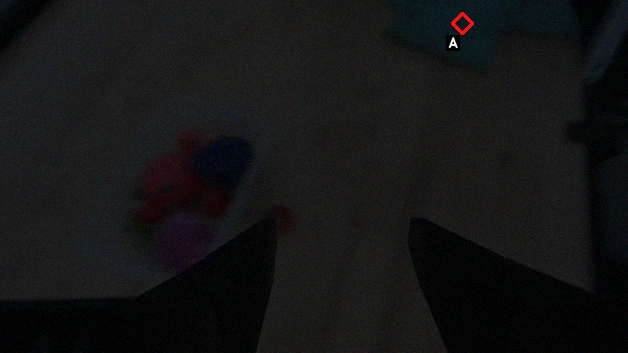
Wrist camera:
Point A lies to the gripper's right.
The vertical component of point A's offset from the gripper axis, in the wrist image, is 4.1 in up.
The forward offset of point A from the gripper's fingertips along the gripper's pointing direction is 13.3 in.
